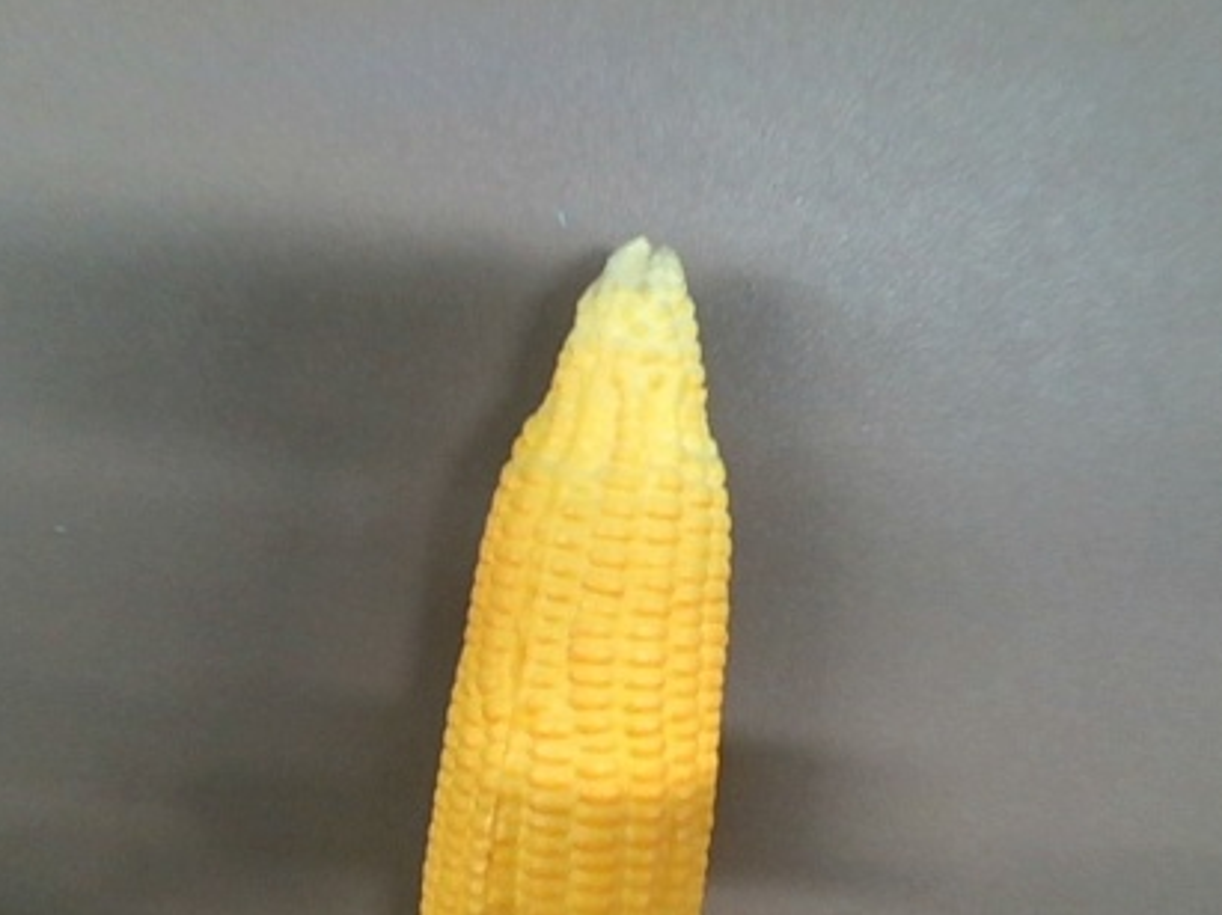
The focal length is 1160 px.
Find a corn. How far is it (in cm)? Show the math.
Pixel: (563, 871)
Edge pixels: (441, 769), (713, 798)
Size in pixels = √((713 - 441)² + (798 - 769)²) = 274 px
Physical size ≈ 4.5 cm
Distance = focal length · physical size / size in pixels = 1160 · 4.5 / 274 = 19.1 cm
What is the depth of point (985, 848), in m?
0.224
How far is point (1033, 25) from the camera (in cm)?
18.4
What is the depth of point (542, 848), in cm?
17.9
